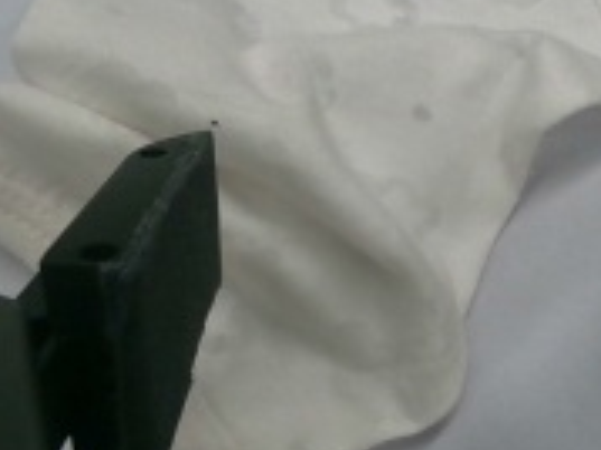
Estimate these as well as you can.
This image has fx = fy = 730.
**From where this photo was taken, how far away is the surface at (243, 320), in cm?**
The surface at (243, 320) has a depth from the camera of 13.4 cm.

**From where this photo was taken, how far away is the surface at (276, 327), in cm?**
The surface at (276, 327) has a depth from the camera of 13.4 cm.

**From where this photo was taken, how far away is the surface at (505, 404), in cm?**
The surface at (505, 404) has a depth from the camera of 12.9 cm.

**From where this photo was taken, how far away is the surface at (374, 18), in cm?**
The surface at (374, 18) has a depth from the camera of 16.0 cm.

